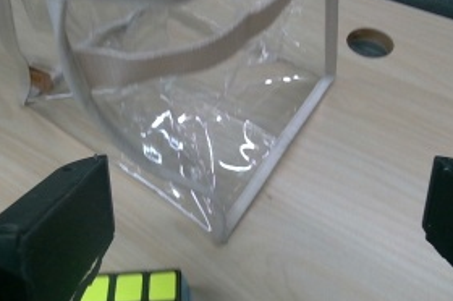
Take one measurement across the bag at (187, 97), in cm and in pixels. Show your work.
Actual span ≈ 29.3 cm
Edges: (26, 97), (321, 97)
Apparent span = 321 − 26 = 295 px
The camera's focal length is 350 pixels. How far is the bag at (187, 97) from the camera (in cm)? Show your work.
Distance from the camera = focal length × actual span / apparent span = 350 × 29.3 / 295 = 34.8 cm
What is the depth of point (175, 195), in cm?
28.6
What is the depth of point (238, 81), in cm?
35.2
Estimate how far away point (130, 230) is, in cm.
27.0
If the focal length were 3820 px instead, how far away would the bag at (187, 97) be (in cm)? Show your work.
Distance from the camera = focal length × actual span / apparent span = 3820 × 29.3 / 295 = 379.4 cm
